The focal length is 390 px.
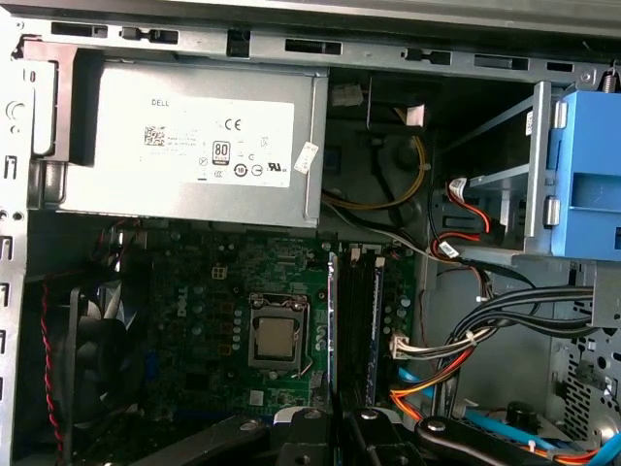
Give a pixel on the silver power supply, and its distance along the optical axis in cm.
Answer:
(194,146), 19.3 cm

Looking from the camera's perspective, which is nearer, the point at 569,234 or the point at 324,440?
the point at 324,440

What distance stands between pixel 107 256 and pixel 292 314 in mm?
153

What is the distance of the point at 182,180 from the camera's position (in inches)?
7.60

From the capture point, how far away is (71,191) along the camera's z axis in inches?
7.54

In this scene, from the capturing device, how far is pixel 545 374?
0.360 meters

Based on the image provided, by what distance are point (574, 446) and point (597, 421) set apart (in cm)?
2.7

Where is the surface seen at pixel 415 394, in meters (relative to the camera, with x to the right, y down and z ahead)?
(0.087, 0.128, 0.313)

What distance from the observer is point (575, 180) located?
18.7cm

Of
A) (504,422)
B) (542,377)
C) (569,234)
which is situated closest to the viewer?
(569,234)

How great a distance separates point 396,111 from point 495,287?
16.8 cm

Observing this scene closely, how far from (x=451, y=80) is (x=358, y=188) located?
16.0 cm

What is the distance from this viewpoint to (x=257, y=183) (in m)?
0.194

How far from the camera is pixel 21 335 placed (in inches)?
7.22

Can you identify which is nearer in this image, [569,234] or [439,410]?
[569,234]

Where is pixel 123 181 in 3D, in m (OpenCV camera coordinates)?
(-0.093, -0.029, 0.192)

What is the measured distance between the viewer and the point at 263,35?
182 mm

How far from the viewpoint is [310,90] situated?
0.192 metres
